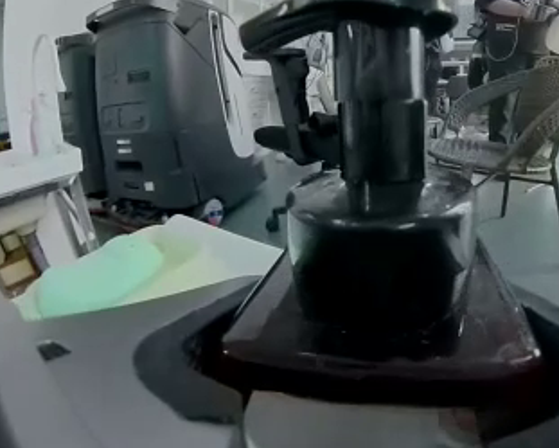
Please tell me the depth of point (x=376, y=33) as seen from the camera.
Close to 2.2 inches.
What distance separates point (x=168, y=116) from the camera?
About 42.2 inches.
what is distance of point (x=507, y=51) to the camera
The camera is 34.3 inches from point (x=507, y=51).
camera to point (x=509, y=78) longer than camera to point (x=155, y=117)?
no
